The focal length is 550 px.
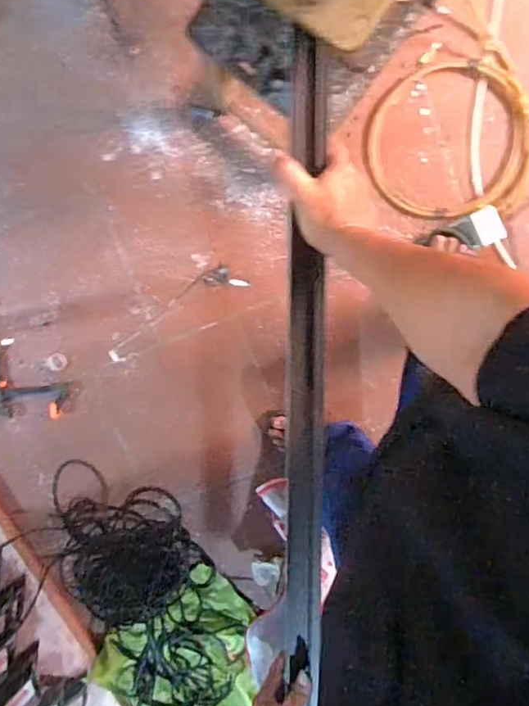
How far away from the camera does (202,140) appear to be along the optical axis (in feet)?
4.163

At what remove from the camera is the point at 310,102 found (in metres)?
0.568

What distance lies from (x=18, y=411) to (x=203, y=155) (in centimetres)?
77.7

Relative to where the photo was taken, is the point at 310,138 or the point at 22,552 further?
the point at 22,552

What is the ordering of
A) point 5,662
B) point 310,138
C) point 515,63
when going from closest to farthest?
point 310,138
point 515,63
point 5,662

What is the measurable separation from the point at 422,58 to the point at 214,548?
127.7 centimetres

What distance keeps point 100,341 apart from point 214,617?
2.528 ft

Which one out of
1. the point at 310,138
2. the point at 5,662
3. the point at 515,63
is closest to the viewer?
the point at 310,138

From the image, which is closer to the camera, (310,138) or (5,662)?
(310,138)

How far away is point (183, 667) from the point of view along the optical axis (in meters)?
1.468

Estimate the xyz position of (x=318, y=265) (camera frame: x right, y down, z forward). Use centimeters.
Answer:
(5.9, -9.5, 59.5)

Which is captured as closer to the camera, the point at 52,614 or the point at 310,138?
the point at 310,138

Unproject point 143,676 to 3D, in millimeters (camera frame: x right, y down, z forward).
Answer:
(-319, 854, 1465)

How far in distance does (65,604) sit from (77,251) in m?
0.915

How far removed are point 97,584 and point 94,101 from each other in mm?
1211

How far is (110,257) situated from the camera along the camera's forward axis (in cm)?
134.5

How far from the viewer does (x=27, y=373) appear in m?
1.353

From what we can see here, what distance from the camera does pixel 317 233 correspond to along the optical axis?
1.827 feet

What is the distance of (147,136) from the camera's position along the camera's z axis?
125.2 centimetres

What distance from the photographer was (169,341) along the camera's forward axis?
1.366 m

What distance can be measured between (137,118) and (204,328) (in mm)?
509

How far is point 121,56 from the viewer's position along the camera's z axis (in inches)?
48.57

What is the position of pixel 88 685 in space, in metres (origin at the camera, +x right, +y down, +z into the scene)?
(-0.456, 0.863, 1.441)
